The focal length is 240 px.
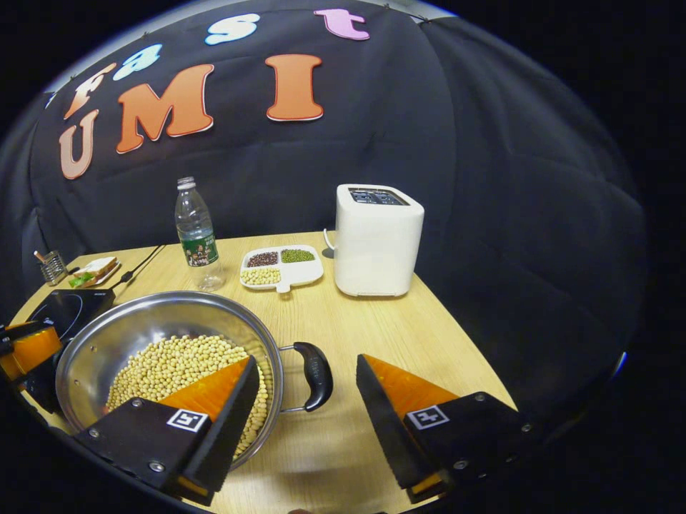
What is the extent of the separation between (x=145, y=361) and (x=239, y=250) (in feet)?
1.256

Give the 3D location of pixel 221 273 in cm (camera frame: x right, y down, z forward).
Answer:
(-22.1, 3.5, 37.5)

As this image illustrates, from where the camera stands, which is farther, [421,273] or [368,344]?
[421,273]

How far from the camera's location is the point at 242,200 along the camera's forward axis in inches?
23.87

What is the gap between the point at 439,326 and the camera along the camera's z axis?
29.8 centimetres

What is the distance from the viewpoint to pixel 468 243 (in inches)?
26.06

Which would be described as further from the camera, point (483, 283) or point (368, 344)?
point (483, 283)

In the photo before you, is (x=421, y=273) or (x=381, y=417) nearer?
(x=381, y=417)

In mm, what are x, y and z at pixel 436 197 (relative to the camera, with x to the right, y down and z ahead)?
(330, -229, 718)

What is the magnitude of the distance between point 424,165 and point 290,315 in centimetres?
65.7

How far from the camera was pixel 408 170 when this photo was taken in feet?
2.192

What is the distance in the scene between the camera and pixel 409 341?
0.900 ft

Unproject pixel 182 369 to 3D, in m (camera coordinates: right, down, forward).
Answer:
(-0.176, 0.148, 0.182)

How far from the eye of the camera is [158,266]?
1.388ft

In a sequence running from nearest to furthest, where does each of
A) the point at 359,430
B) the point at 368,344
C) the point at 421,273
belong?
the point at 359,430
the point at 368,344
the point at 421,273

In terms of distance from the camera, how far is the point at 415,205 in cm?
31.7

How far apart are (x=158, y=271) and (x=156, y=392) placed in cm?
37.8

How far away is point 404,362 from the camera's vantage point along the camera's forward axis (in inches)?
9.54

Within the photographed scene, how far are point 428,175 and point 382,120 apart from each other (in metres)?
0.250

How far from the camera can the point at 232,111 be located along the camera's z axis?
45.9 centimetres

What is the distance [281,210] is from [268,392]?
1.911 feet

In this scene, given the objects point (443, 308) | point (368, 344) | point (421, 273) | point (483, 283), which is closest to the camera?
point (368, 344)

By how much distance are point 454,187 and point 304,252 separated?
0.563 m
